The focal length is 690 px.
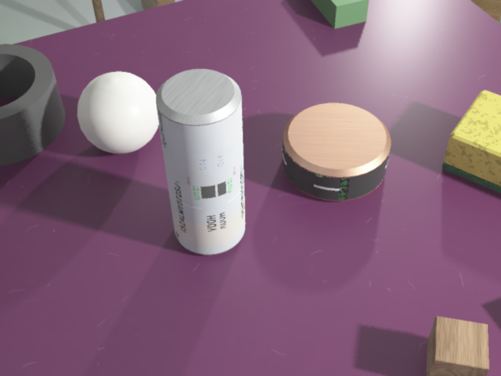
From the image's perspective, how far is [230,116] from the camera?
0.414 meters

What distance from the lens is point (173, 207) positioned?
0.481m

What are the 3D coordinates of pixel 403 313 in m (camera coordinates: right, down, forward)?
(0.104, 0.086, 0.467)

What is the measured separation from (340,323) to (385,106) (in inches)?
9.11

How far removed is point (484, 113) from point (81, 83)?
0.360m

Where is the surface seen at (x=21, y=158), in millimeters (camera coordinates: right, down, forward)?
(-191, -24, 572)

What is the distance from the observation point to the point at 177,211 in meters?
0.477

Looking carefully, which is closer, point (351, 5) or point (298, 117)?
point (298, 117)

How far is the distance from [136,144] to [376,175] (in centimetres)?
19.1

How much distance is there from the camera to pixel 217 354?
448 millimetres

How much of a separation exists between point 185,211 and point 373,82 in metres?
0.259

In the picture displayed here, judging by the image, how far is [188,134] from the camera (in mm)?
413

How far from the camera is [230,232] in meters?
0.489

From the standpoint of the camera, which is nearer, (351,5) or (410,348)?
(410,348)

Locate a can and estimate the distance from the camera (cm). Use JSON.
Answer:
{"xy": [335, 151], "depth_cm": 52.6}

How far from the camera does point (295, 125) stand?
547 millimetres

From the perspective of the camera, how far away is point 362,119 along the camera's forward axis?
551 millimetres

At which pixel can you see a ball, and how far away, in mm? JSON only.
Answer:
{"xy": [118, 112], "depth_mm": 530}

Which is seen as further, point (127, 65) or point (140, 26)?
point (140, 26)
